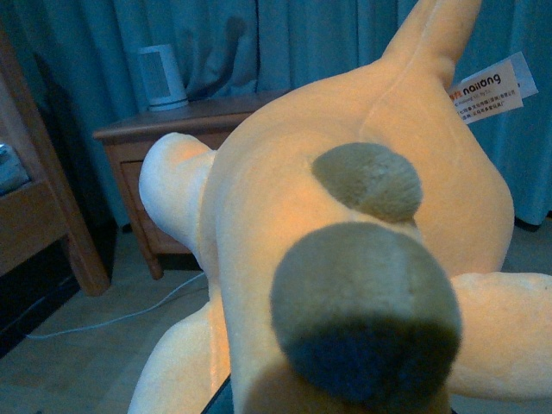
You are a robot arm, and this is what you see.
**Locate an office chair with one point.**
not in view

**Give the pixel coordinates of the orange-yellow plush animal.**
(285, 216)

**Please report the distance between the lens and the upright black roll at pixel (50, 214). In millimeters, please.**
not visible

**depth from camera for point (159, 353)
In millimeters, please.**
121 mm

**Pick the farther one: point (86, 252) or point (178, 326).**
point (86, 252)

